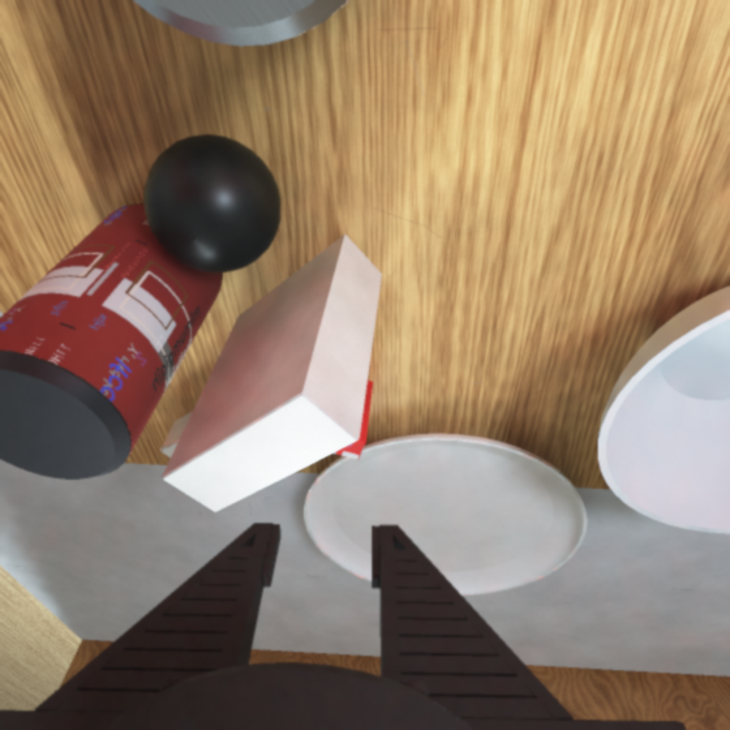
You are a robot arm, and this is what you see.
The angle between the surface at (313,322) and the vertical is 0 deg.
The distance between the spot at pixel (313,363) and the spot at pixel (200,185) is 8.1 centimetres.
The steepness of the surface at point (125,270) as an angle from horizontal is 90 deg.
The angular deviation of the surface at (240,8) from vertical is 90 deg.
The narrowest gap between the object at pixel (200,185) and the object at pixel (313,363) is 2.4 centimetres.
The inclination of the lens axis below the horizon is 49 deg.
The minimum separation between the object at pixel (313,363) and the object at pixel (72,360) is 1.6 centimetres.
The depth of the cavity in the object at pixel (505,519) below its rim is 1.2 centimetres.
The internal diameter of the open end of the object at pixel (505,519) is 20.3 centimetres.
